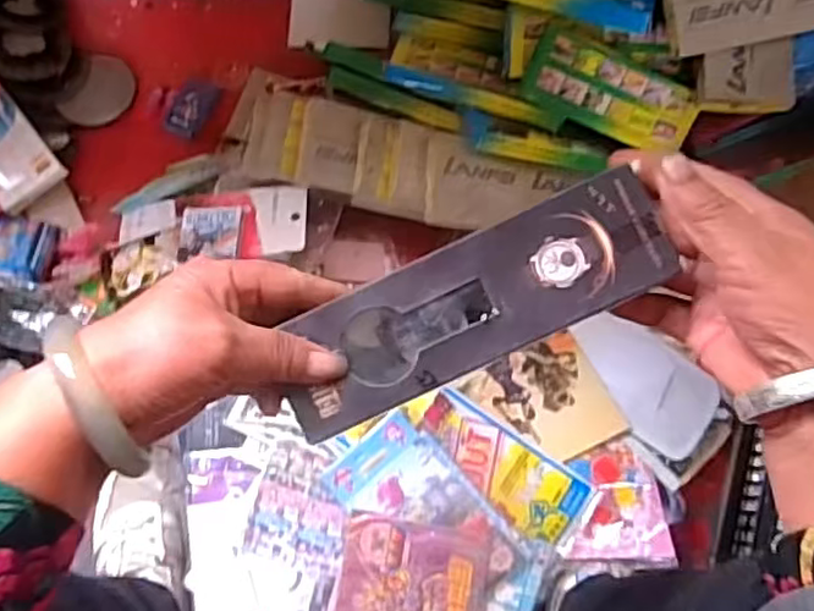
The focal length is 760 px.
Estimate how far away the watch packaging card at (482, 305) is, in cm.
34.9
